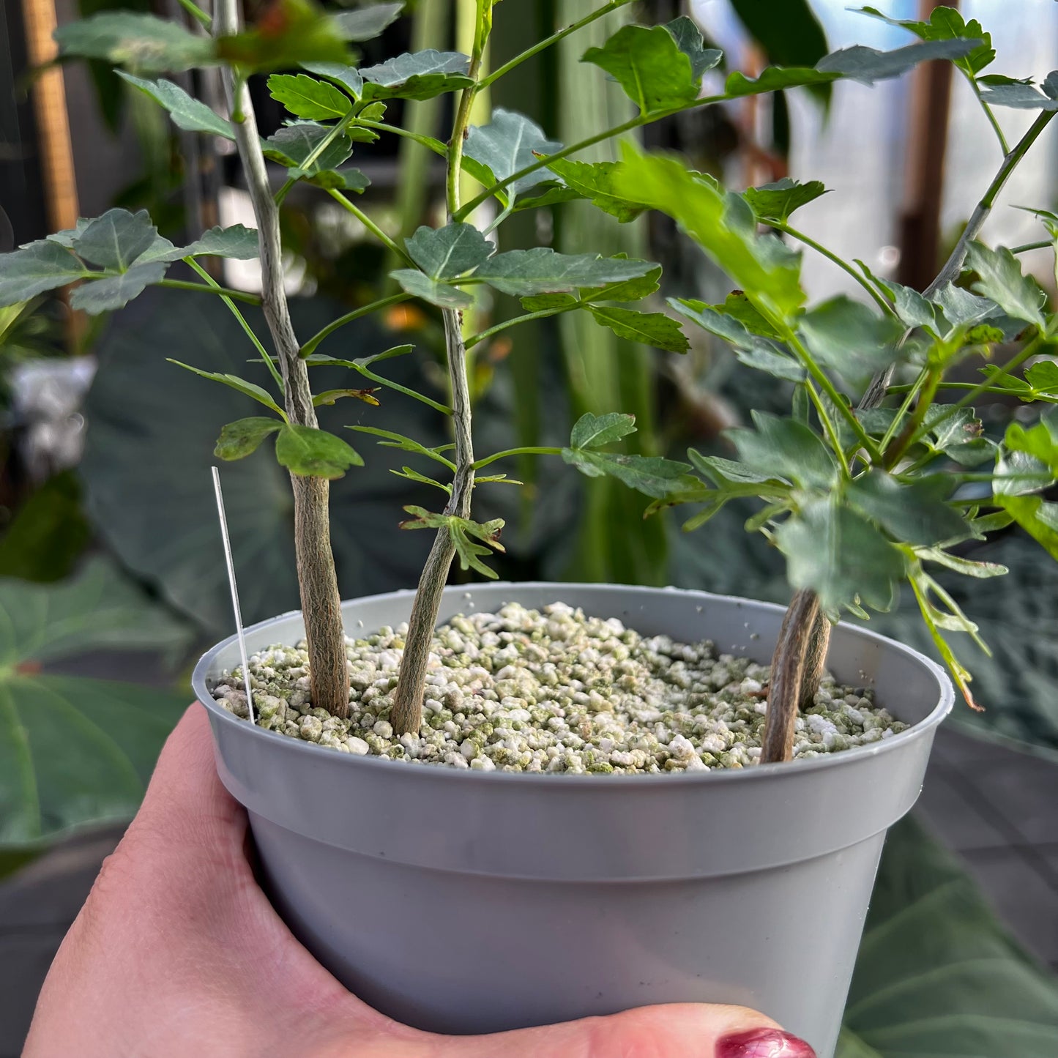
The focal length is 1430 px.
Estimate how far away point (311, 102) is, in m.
0.258
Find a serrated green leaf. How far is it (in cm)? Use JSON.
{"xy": [713, 228], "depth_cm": 19.8}
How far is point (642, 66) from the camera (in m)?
0.230
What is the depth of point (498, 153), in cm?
28.0
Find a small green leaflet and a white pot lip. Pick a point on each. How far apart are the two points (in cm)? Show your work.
Small green leaflet: pixel (556, 270), depth ≈ 23.2 cm
White pot lip: pixel (562, 777), depth ≈ 23.3 cm
Difference in the image plane ≈ 8.3 cm
Depth difference = 23.3 - 23.2 = 0.1 cm
Distance = sqrt(difference in the image plane^2 + depth difference^2) = sqrt(8.3^2 + 0.1^2) = 8.3 cm
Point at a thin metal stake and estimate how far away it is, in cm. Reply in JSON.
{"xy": [234, 591], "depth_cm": 28.3}
